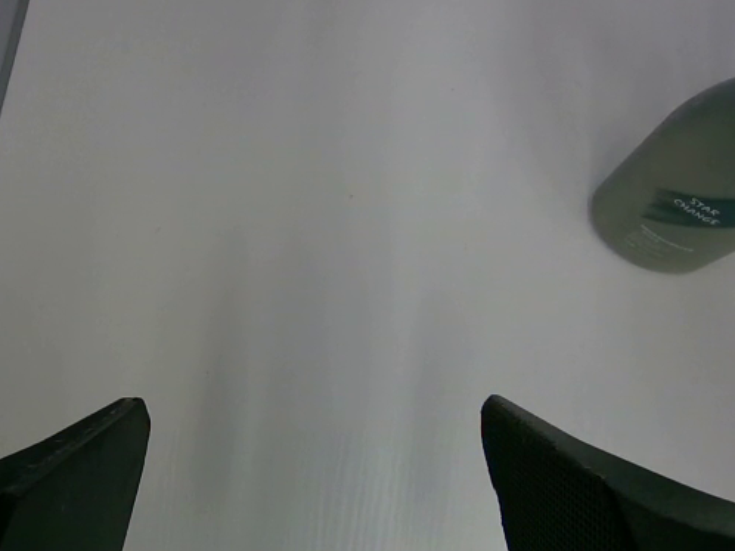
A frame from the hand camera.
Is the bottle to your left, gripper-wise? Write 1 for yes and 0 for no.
0
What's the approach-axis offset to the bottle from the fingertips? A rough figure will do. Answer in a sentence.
In the gripper's forward direction, the gap from the tips to the bottle measures 173mm.
